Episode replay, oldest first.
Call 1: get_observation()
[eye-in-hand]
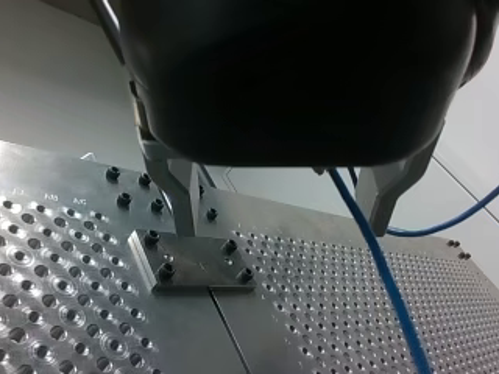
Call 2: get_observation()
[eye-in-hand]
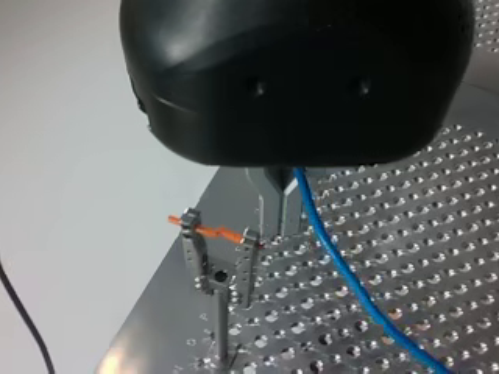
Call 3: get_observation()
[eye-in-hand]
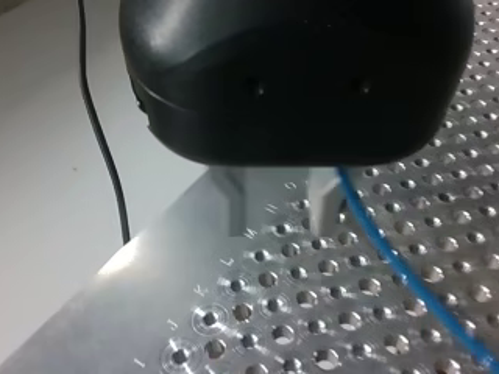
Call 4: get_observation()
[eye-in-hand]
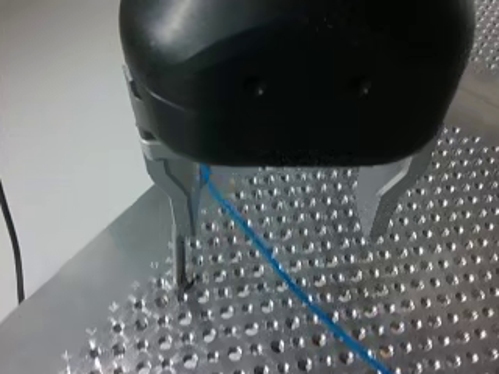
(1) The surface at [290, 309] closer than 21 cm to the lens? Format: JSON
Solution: {"result": false}
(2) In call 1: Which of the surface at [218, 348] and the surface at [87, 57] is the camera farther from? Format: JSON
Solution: {"result": "surface at [87, 57]"}
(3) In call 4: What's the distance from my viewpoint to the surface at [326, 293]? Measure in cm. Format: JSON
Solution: {"result_cm": 33.3}
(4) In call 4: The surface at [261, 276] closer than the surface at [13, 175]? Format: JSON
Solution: {"result": true}
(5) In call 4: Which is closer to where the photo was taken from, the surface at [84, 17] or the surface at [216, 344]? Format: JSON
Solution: {"result": "surface at [216, 344]"}
